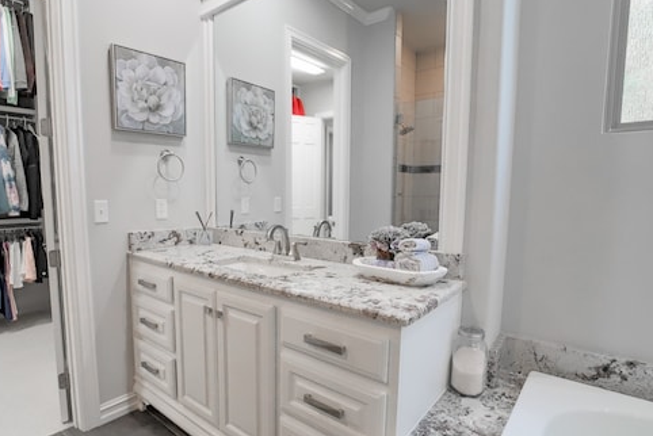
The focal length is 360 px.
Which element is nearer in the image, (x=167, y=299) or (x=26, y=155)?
(x=167, y=299)

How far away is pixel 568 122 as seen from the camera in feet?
4.66

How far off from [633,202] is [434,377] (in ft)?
2.84

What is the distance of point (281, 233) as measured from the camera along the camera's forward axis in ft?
6.53

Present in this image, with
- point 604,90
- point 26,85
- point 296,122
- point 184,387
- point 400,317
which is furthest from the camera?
point 26,85

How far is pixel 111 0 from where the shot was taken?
5.89ft

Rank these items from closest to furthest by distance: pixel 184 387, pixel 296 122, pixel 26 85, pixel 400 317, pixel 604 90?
pixel 400 317, pixel 604 90, pixel 184 387, pixel 296 122, pixel 26 85

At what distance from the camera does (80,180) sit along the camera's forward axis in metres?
1.68

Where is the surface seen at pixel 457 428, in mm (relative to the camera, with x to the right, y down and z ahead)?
(399, 661, 1176)

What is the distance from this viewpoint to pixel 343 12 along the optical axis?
6.05ft

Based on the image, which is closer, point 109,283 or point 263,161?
point 109,283

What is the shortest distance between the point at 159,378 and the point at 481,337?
5.05ft

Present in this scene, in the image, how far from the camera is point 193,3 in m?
2.19

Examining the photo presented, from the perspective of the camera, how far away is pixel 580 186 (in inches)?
55.2

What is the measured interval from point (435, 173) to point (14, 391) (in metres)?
2.74

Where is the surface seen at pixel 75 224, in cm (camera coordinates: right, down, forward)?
(-125, 3, 166)

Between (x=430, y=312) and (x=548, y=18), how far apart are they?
1.15 m

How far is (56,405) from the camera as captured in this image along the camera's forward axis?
1.91 meters

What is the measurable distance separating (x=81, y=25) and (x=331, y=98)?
4.22ft

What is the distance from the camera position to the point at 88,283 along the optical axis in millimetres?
1729

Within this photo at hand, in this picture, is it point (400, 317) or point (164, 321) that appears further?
point (164, 321)

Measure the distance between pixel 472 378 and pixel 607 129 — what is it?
97 centimetres

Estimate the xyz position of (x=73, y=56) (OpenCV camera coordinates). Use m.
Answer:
(-1.22, -0.78, 1.63)
